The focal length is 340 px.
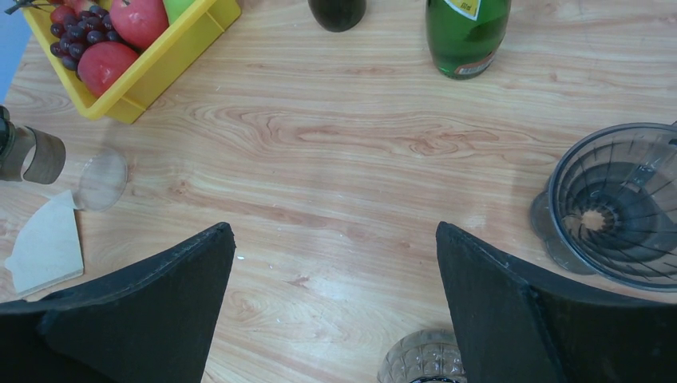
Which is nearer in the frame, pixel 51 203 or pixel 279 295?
pixel 279 295

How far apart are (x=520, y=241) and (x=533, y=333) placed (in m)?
0.251

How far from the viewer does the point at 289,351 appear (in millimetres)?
333

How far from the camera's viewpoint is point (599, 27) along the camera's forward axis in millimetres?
319

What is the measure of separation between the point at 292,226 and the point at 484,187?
194mm

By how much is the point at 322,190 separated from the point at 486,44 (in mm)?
202

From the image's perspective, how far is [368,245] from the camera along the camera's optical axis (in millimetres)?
335

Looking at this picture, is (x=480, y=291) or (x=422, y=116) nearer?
(x=480, y=291)

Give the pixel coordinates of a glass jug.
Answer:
[421,361]

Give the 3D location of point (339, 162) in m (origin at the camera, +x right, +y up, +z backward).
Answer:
(0.005, 0.029, -0.364)

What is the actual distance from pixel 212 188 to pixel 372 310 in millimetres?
229

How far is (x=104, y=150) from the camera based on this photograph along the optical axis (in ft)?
1.546

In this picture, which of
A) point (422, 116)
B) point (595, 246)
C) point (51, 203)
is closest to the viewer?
point (595, 246)

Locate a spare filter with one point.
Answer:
[48,242]

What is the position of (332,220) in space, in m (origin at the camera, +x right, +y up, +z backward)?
(-0.003, -0.032, -0.352)

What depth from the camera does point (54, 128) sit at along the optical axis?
515 mm

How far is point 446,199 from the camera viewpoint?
323mm

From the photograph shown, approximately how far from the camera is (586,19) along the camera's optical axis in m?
0.324

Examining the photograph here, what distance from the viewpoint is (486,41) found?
0.284 m
